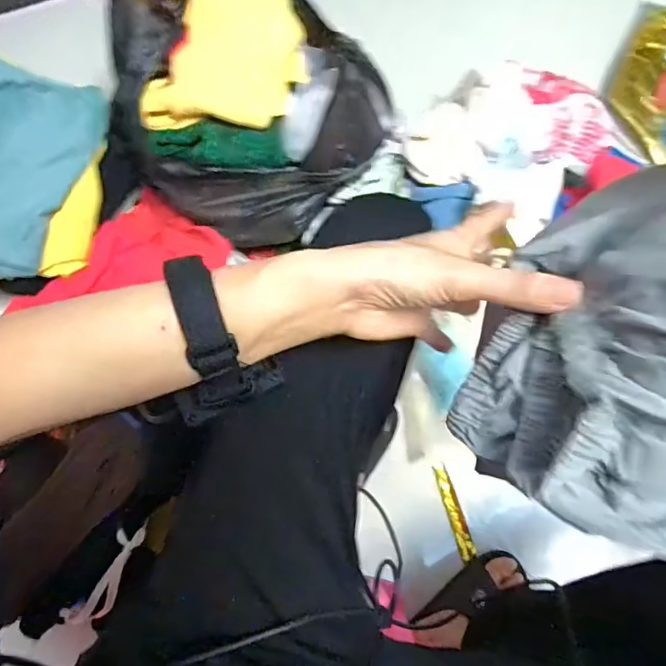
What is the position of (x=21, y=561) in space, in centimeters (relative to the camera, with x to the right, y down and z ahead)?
(-34.2, 25.1, 51.6)

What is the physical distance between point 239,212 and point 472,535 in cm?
53.9

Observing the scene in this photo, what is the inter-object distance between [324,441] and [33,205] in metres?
0.492

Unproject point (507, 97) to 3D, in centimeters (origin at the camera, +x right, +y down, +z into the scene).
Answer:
(26.8, -36.1, 84.9)

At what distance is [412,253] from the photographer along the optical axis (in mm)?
282

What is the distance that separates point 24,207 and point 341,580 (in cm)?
56.3

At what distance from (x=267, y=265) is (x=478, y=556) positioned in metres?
0.580

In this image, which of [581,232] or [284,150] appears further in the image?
[284,150]

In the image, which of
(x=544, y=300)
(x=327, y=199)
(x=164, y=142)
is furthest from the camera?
(x=327, y=199)

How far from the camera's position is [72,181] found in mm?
650

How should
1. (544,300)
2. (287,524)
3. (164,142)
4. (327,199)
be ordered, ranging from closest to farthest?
(544,300)
(287,524)
(164,142)
(327,199)

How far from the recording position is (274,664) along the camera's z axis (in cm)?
33.6

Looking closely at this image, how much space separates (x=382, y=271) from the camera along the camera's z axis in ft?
0.913

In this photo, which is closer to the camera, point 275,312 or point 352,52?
point 275,312

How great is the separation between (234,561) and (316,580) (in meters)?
0.065

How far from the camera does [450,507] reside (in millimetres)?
706

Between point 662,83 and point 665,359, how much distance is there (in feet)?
3.603

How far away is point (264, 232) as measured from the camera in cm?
69.9

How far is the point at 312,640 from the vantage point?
0.355 m

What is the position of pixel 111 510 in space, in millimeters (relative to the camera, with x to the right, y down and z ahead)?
(-260, 209, 564)

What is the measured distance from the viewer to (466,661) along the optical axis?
0.383 metres

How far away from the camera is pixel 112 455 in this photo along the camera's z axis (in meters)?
0.572
